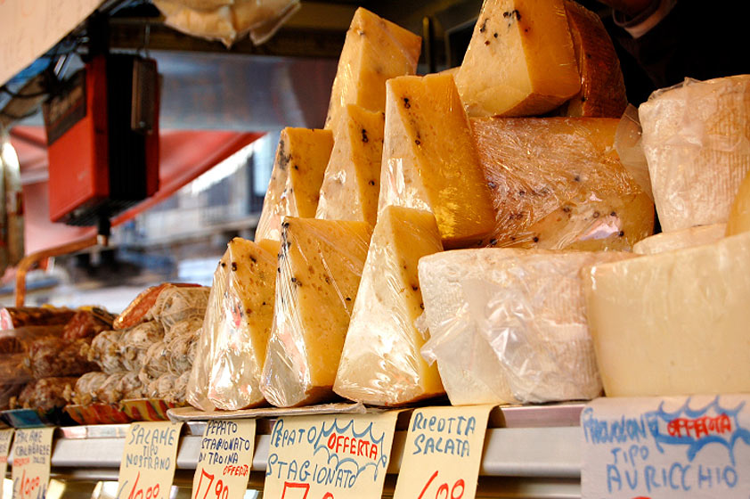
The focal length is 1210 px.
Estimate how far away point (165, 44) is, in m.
2.390
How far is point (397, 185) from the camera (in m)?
1.174
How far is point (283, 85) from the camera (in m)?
2.572
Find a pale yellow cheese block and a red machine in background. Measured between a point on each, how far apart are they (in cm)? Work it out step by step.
Pale yellow cheese block: at (390, 316), depth: about 109.3 cm
Red machine in background: at (103, 139), depth: about 225.6 cm
Gap in the image plane: about 58.4 cm
Depth gap = 225.6 - 109.3 = 116.3 cm
Total distance = sqrt(gap in the image plane^2 + depth gap^2) = sqrt(58.4^2 + 116.3^2) = 130.1 cm
